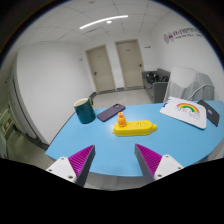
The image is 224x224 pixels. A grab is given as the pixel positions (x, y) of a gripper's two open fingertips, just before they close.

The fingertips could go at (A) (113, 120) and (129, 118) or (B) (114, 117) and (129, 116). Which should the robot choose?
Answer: A

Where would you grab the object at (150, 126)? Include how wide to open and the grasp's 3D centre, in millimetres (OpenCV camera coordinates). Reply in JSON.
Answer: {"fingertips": [[116, 120], [127, 120]], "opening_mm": 46, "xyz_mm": [37, 33, 335]}

